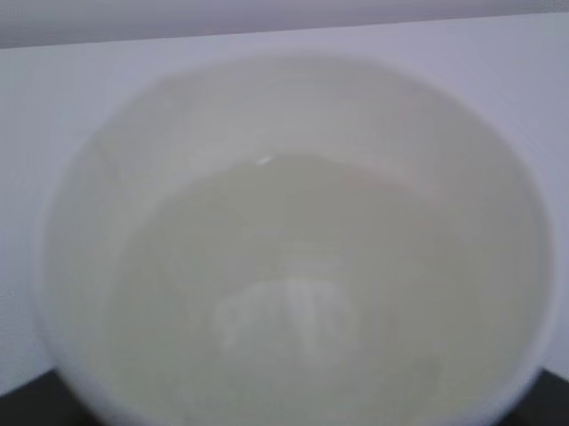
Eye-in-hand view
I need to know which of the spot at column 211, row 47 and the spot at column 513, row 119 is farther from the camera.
the spot at column 211, row 47
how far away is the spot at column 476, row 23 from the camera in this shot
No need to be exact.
roughly 31 cm
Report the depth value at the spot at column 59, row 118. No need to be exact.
roughly 23 cm
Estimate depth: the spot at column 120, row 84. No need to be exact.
roughly 26 cm
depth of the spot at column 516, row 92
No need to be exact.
roughly 24 cm
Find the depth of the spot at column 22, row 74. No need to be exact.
roughly 27 cm
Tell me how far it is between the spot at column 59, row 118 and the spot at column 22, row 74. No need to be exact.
roughly 7 cm
